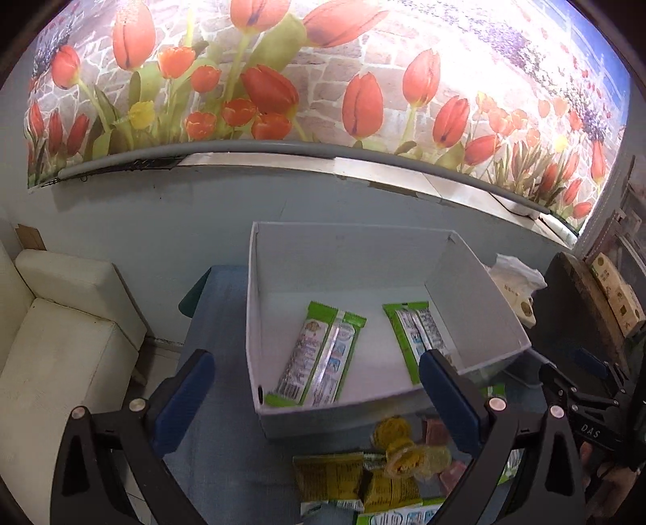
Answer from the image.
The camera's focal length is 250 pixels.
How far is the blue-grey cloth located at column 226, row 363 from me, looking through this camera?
27.0 centimetres
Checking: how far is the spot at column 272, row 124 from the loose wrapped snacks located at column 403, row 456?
42.0 centimetres
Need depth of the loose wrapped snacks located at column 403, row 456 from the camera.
17.6 centimetres
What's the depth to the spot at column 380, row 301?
36.6 centimetres
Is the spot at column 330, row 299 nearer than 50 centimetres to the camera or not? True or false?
True
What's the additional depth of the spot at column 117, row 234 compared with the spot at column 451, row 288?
10.1 centimetres
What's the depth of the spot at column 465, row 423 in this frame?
6.2 centimetres
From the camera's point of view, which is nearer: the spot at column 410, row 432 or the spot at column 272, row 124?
The spot at column 410, row 432
